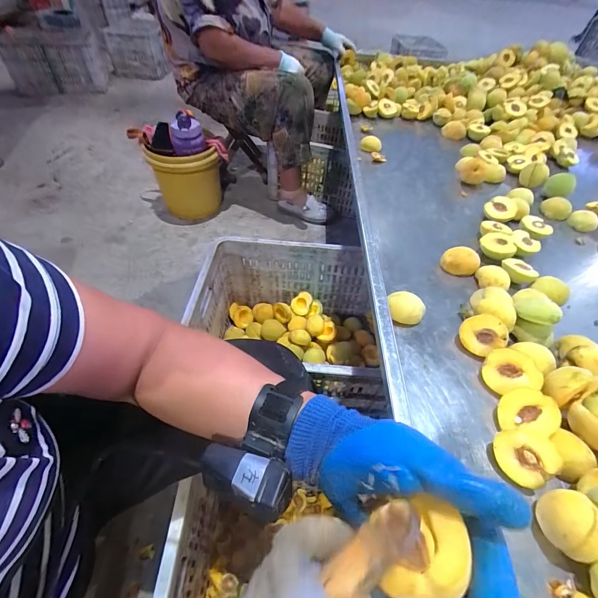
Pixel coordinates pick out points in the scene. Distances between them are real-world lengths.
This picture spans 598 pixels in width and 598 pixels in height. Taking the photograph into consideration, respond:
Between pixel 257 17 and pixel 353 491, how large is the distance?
5.353 ft

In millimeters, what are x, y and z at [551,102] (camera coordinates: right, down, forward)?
(856, -665, 1063)

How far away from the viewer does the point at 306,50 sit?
4.701 feet

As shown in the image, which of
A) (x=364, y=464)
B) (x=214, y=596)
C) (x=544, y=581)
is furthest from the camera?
(x=214, y=596)

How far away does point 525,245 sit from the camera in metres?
0.601

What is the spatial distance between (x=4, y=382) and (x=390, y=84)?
1274 millimetres

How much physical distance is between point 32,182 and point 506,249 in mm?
1999

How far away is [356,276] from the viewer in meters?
0.830

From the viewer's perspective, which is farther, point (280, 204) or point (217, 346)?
point (280, 204)

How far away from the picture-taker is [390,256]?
57.9 centimetres

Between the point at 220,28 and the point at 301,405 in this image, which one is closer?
the point at 301,405

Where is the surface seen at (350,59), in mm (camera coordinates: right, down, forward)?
(209, -977, 1282)

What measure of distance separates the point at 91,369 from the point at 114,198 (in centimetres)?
143.4

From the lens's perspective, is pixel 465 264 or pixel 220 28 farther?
pixel 220 28

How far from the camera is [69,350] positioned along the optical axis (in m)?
0.222

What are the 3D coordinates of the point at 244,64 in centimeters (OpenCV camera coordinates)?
(-18.4, -78.8, 105.6)

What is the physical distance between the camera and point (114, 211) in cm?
135.6

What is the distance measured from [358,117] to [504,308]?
884 mm

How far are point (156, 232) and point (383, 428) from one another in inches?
48.64

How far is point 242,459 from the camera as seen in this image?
0.765ft

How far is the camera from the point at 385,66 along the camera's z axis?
111.5 centimetres

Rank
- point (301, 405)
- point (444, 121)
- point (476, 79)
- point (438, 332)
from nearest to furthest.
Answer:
point (301, 405)
point (438, 332)
point (444, 121)
point (476, 79)

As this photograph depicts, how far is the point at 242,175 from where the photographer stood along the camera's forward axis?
1597 mm
